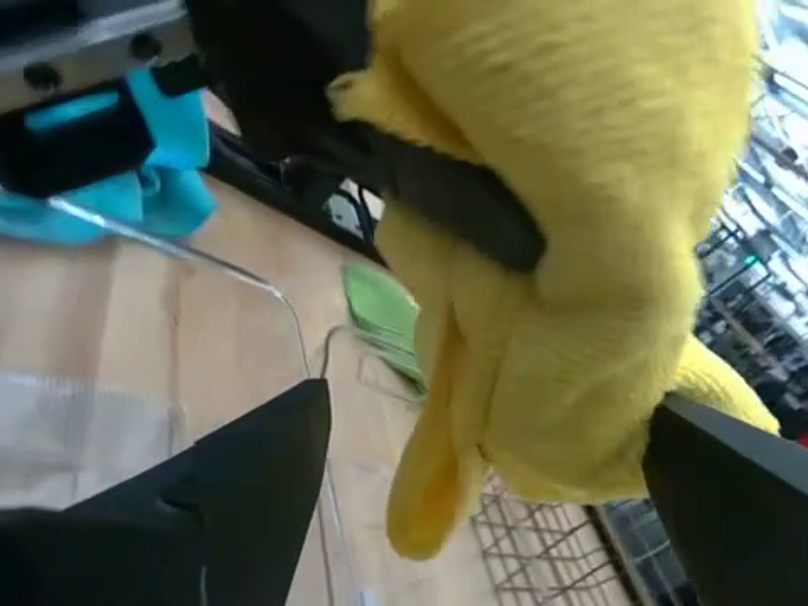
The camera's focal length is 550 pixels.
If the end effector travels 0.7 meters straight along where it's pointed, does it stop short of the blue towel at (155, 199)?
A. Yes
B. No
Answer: B
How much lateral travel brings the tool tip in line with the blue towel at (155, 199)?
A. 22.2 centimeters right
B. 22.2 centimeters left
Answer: B
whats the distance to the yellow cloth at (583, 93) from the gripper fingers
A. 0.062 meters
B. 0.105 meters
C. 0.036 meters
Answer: A
